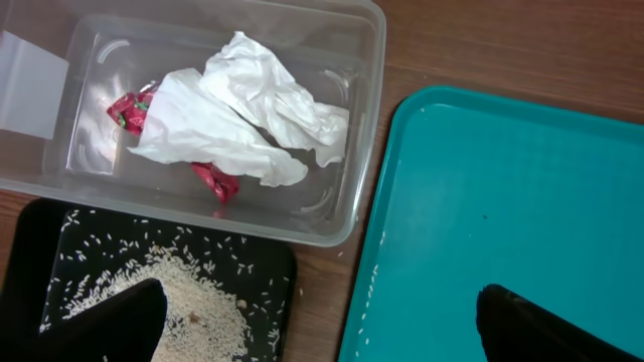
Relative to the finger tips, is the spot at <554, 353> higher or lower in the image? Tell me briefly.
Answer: The spot at <554, 353> is lower in the image.
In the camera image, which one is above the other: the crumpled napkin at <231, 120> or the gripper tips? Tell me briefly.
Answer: In the camera image, the crumpled napkin at <231, 120> is above the gripper tips.
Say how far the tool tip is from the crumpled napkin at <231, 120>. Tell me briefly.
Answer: approx 0.247 m
